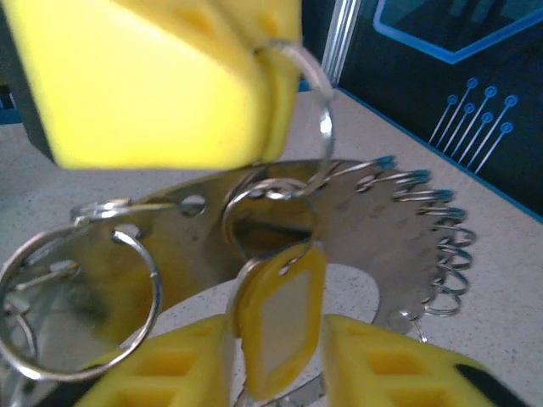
Q: At what distance from the camera does pixel 354,141 appear? No need to be exact.
A: 62 centimetres
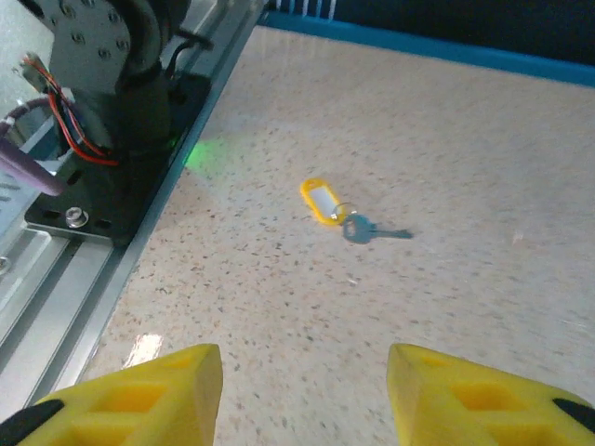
Q: At what distance from the camera does pixel 363,23 appear? No need to be exact.
A: 50 centimetres
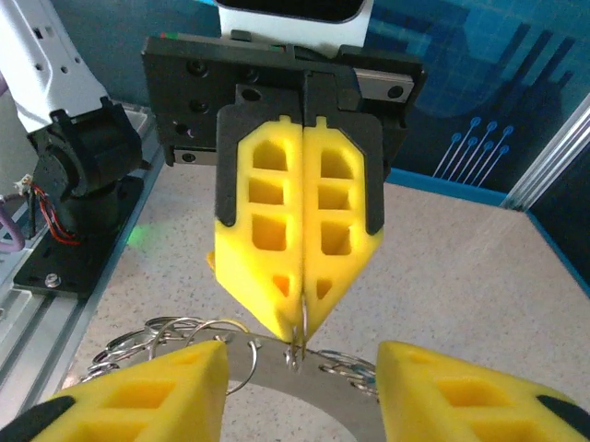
Q: At what distance from the camera does pixel 348,99 appear? No need to be exact.
A: 12 centimetres
